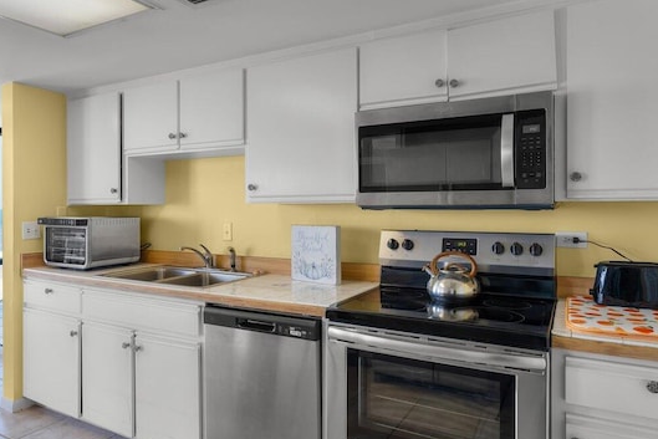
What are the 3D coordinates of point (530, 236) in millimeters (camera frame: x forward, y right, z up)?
(2055, 877, -75)

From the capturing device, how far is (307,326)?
1.87m

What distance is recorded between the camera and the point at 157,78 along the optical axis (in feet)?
8.94

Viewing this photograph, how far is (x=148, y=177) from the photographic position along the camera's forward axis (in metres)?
3.00

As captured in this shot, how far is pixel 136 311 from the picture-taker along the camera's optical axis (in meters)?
2.33

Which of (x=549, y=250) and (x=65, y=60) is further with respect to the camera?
(x=65, y=60)

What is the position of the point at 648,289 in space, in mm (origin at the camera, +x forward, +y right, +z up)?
(1765, 1182, -257)

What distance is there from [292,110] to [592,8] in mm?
1304

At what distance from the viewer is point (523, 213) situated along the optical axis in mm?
2132

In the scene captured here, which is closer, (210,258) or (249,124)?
(249,124)

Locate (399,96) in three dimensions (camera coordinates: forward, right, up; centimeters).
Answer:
(206, 31, 55)

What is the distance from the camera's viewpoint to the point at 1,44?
2.18 metres

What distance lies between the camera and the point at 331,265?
235 cm

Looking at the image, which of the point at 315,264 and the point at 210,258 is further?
the point at 210,258

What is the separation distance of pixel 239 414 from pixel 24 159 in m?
2.15

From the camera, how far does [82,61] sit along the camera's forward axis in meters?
2.44

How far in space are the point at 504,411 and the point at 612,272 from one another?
708 mm

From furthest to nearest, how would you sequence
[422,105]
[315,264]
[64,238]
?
[64,238] > [315,264] > [422,105]

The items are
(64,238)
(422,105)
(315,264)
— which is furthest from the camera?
(64,238)

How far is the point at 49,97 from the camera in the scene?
3.02m

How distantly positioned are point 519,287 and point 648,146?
0.73 m

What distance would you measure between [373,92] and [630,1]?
0.99 meters

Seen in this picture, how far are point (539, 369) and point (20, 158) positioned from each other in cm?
307
